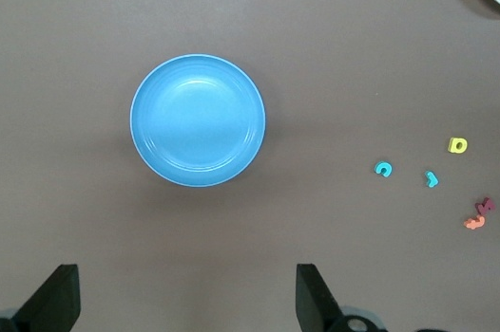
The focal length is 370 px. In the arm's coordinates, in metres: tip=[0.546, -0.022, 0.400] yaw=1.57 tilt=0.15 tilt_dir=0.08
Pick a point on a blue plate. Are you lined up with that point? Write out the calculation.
Blue plate: pixel (197, 107)
Where the gripper would land: (201, 112)
Error right in the picture ≈ -0.006 m
Error up in the picture ≈ 0.007 m
Picture right, in the arm's axes = (cos(yaw), sin(yaw)) = (cos(1.57), sin(1.57)) = (0.001, 1.000)
Picture up, in the arm's axes = (-sin(yaw), cos(yaw)) = (-1.000, 0.001)
Move = error right × picture right + error up × picture up = -0.006 × (0.001, 1.000) + 0.007 × (-1.000, 0.001) = (-0.007, -0.006) m
New position = tip + move = (0.546, -0.022) + (-0.007, -0.006) = (0.539, -0.028) m
Distance to move = √((-0.007)² + (-0.006)²) = 0.009 m
Lined up (within 0.02 m)? 0.009 < 0.02, so yes
